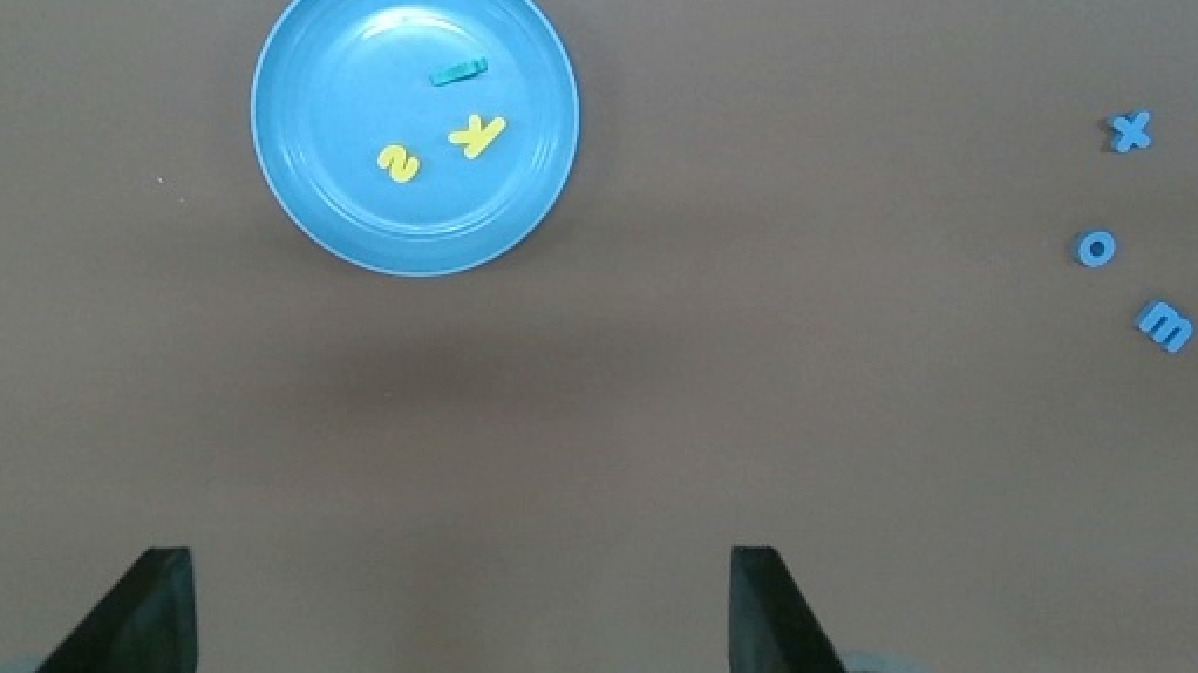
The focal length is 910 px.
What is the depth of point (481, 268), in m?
0.596
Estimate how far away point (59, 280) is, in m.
0.583
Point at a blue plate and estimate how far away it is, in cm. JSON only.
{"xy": [413, 97], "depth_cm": 56.2}
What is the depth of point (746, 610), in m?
0.139
